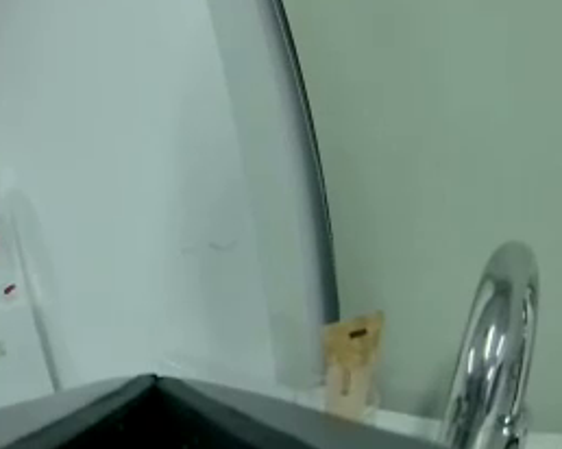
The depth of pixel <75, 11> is five hundred thirty-eight millimetres.
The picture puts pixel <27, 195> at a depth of eight hundred fifty-four millimetres.
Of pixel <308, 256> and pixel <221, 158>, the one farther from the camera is pixel <308, 256>.
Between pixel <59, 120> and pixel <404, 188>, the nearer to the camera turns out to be pixel <404, 188>.
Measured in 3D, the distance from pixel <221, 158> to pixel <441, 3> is three hundred fifty-seven millimetres.
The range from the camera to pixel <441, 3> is three hundred eighty-nine millimetres.
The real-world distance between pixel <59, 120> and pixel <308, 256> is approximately six hundred forty-eight millimetres.
